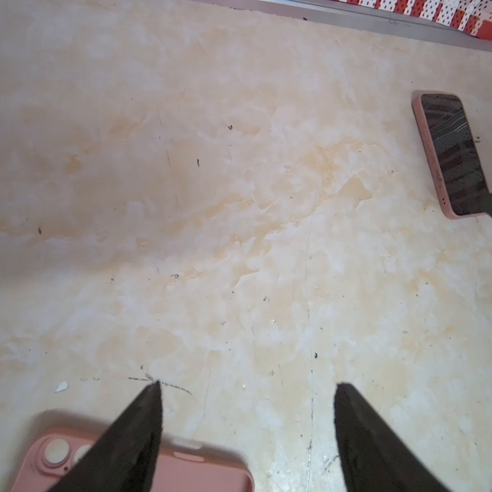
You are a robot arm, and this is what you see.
- Reading the camera's view from left to right, is the gripper reached after the phone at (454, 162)?
Options: yes | no
- no
- If the image were rotated a full 360 degrees, which side would the phone be on, right or left?
Options: left | right
- right
